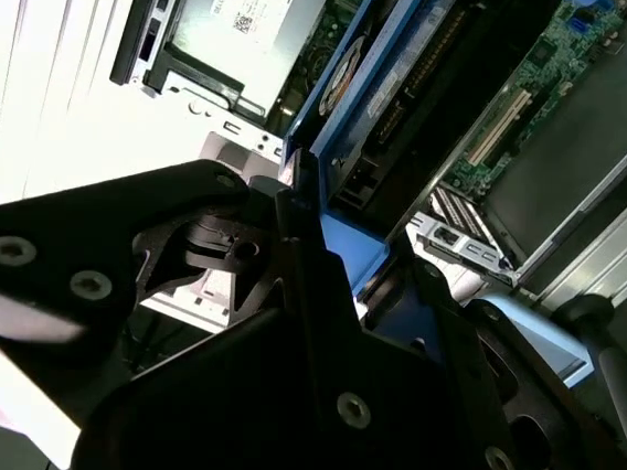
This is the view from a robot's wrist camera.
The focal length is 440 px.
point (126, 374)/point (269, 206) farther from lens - Point (269, 206).
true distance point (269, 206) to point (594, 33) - 426mm.
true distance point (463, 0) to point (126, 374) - 115mm.
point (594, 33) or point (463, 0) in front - Point (463, 0).
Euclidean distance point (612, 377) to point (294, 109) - 488mm.
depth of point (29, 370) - 64mm.
